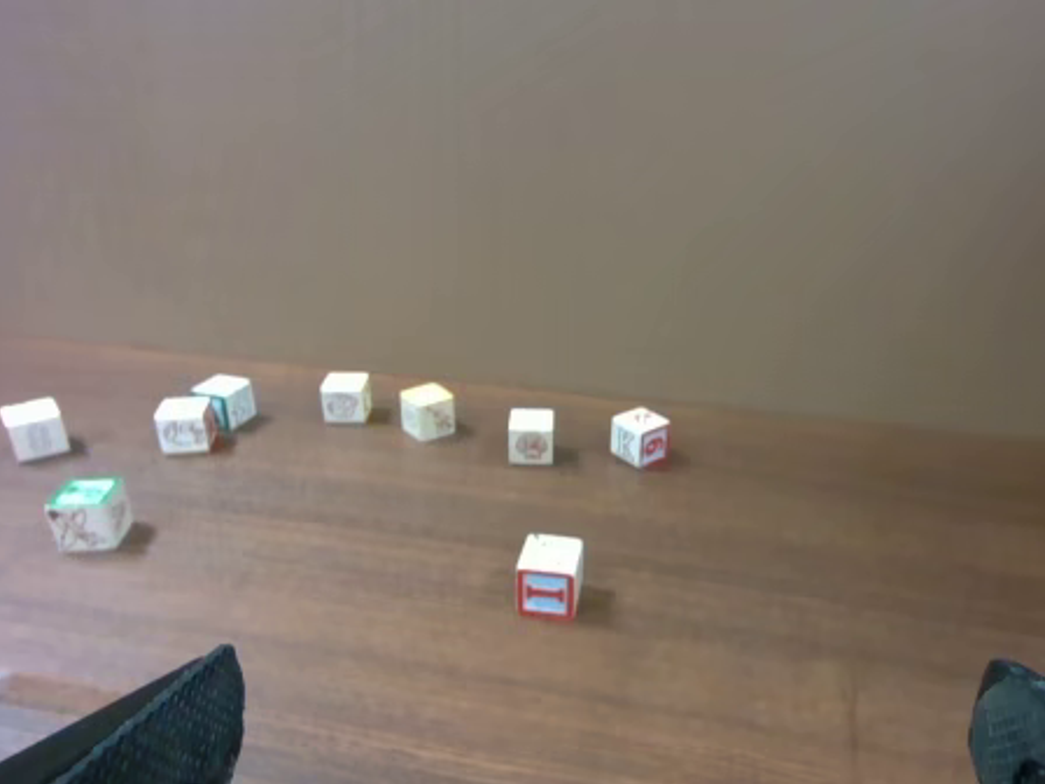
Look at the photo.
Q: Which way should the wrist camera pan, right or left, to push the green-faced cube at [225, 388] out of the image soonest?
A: right
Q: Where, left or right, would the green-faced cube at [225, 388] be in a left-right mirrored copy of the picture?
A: right
